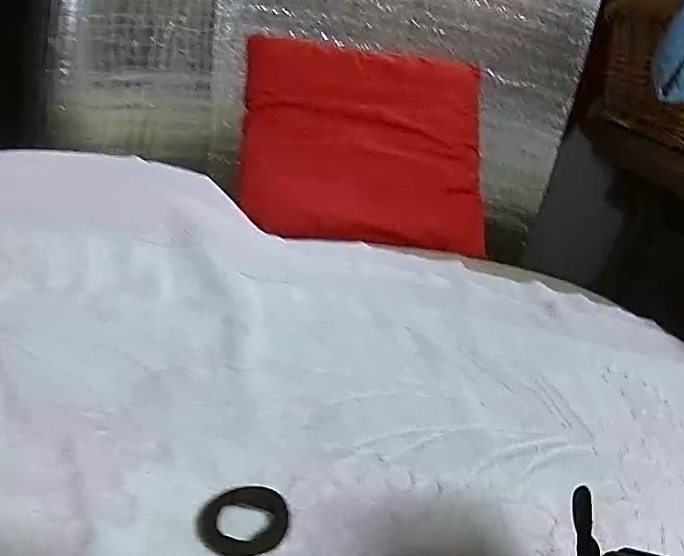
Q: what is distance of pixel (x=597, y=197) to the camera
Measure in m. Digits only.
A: 1.135
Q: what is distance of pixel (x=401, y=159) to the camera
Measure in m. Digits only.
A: 0.885
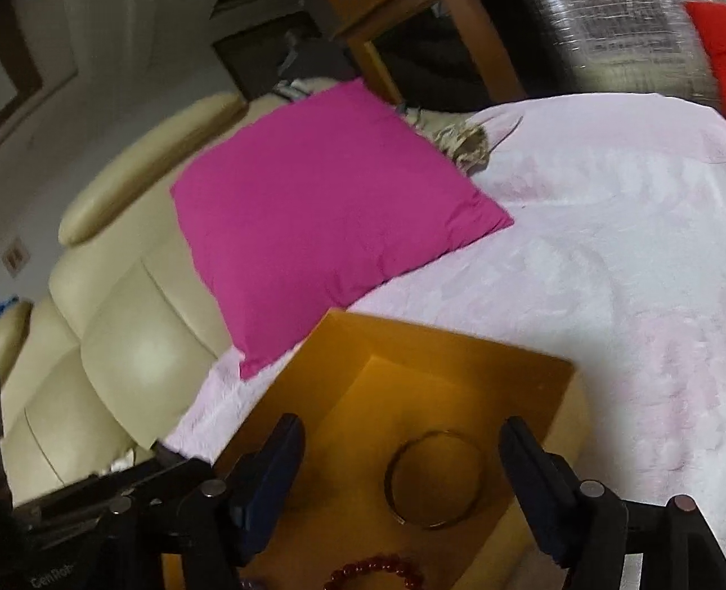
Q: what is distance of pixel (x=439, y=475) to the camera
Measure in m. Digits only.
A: 0.176
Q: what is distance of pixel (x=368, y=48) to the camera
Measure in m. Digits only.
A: 0.785
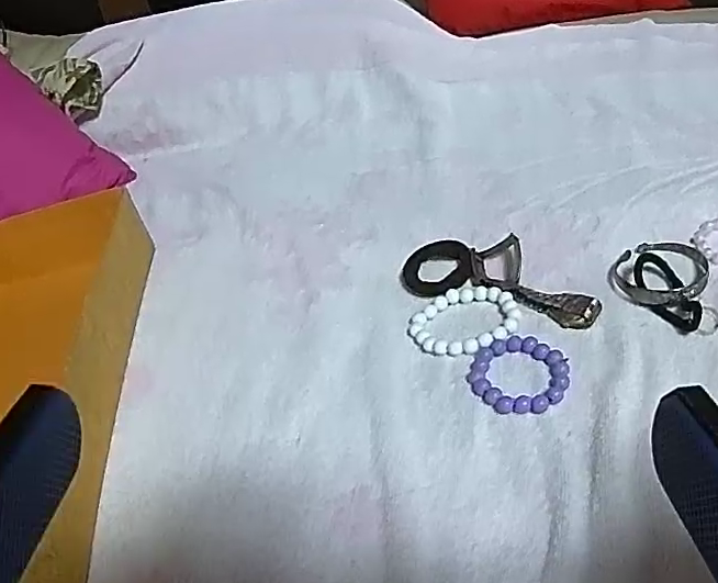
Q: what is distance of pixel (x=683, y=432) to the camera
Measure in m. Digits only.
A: 0.098
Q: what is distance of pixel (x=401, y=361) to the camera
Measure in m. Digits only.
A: 0.403
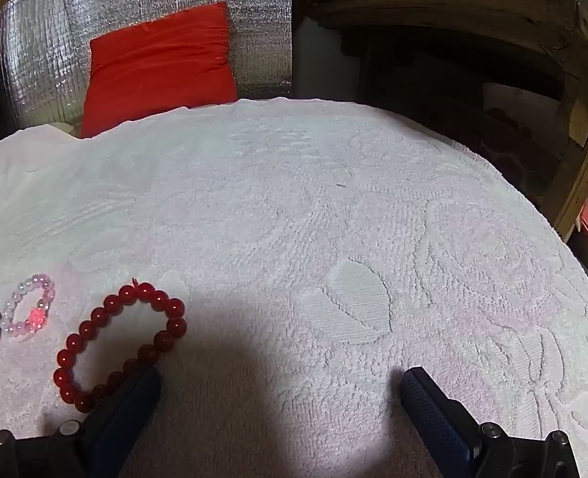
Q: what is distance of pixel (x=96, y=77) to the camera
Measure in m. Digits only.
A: 0.556
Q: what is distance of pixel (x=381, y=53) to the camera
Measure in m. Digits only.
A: 0.774
